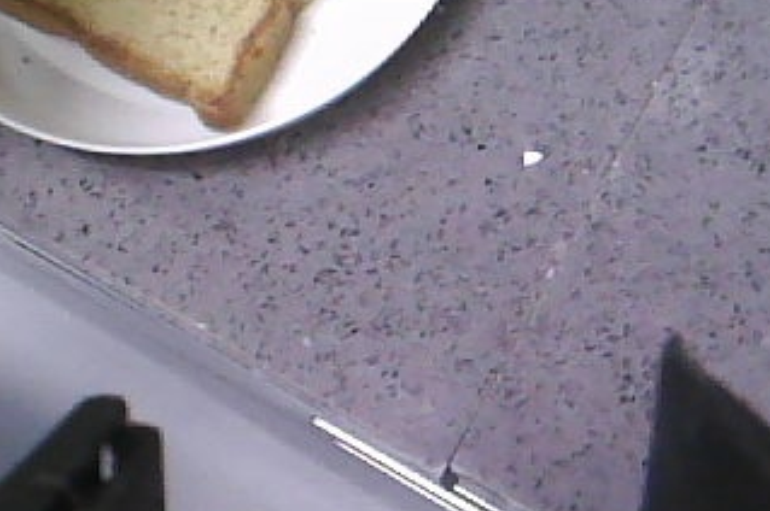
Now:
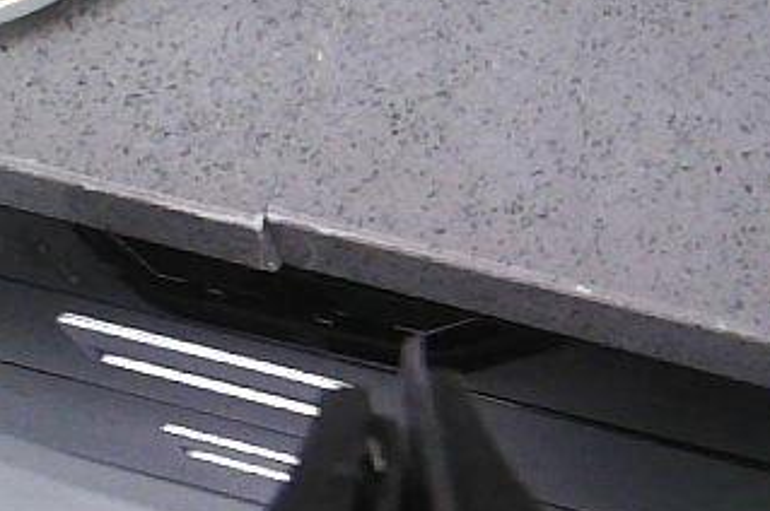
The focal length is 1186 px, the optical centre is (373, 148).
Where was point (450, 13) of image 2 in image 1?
[722, 254]
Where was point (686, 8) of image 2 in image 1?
out of view
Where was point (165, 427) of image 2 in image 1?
hidden
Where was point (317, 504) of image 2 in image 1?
on the gripper
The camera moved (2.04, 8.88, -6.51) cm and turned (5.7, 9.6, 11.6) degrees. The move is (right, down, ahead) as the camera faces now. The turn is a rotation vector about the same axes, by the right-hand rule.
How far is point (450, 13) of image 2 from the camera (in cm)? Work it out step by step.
Same point in image 1: (722, 254)
Lens distortion: small
Without the rotation = (722, 254) rotated by (-5.7, -9.6, -11.6) degrees = (543, 317)
Disparity in y = 317 - 13 = 304 px
Pixels from centre = 317 - 148 = 169 px
Depth = (focal length * move down - pixels from centre * move ahead) / disparity = (1186 * 8.88 - 169 * (-6.51)) / 304 = (10531.68 - (-1100.19)) / 304 = 11631.87 / 304 = 38.3 cm
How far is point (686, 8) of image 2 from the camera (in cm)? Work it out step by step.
Same point in image 1: out of view, so can't triangulate
Depth by eye ~ 37.9 cm
